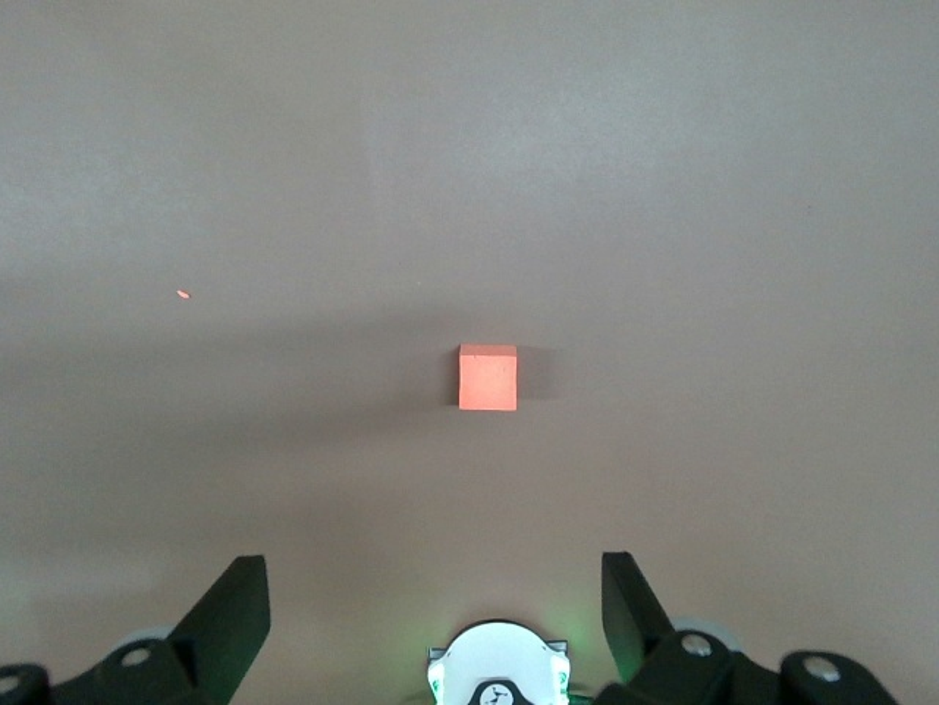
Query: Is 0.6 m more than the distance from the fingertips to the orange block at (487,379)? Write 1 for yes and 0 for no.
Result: 1
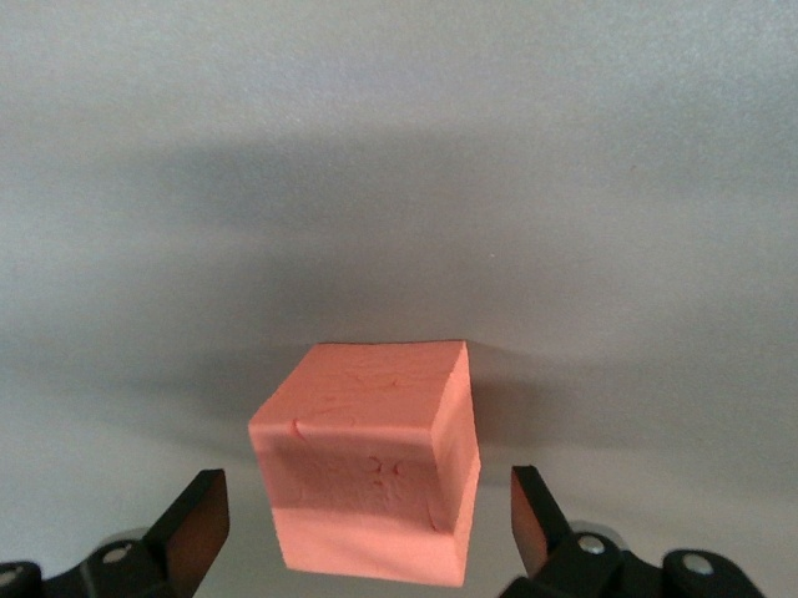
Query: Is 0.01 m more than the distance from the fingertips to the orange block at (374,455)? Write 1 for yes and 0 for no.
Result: 0
